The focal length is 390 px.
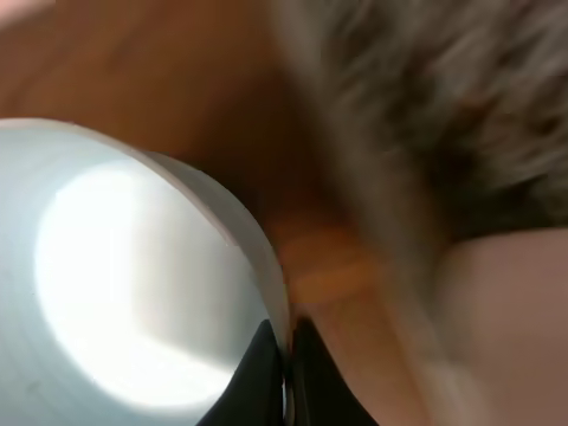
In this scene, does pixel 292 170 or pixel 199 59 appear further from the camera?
pixel 199 59

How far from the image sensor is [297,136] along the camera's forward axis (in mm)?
282

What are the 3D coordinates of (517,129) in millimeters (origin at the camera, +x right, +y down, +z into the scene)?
(148, -53, 243)

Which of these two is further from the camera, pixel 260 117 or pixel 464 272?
pixel 260 117

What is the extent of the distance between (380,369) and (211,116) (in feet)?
0.71

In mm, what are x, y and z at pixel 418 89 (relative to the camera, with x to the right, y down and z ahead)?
(93, -86, 265)

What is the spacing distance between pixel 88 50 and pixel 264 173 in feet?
0.68

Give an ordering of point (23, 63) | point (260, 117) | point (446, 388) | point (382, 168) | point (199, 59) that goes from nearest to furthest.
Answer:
point (446, 388) < point (382, 168) < point (260, 117) < point (199, 59) < point (23, 63)

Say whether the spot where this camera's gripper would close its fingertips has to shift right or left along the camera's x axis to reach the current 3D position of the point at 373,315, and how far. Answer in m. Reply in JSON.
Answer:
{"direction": "right", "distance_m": 0.058}

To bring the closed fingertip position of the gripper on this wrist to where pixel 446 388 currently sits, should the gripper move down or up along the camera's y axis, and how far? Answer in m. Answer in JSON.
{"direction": "down", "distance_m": 0.068}

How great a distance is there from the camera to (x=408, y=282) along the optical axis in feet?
0.80

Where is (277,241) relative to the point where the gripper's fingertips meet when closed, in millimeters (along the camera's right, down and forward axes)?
(-3, -14, 171)

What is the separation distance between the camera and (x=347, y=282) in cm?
25.1

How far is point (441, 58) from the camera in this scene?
263 mm

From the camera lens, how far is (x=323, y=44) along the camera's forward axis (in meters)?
0.29

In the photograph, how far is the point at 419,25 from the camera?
10.73 inches

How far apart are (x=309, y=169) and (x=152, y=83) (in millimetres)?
156

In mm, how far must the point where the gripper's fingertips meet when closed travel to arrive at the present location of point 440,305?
171

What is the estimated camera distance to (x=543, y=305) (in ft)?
0.72

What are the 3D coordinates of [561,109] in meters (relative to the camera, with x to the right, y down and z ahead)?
(0.173, -0.065, 0.239)

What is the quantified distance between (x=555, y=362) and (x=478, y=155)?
0.13 meters

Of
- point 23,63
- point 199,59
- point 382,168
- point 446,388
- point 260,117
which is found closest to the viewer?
point 446,388

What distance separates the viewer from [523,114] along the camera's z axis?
244 mm

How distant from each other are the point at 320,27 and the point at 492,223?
7.44 inches

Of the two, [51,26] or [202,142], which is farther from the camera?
[51,26]

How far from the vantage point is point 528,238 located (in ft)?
0.75

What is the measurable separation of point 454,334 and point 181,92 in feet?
0.87
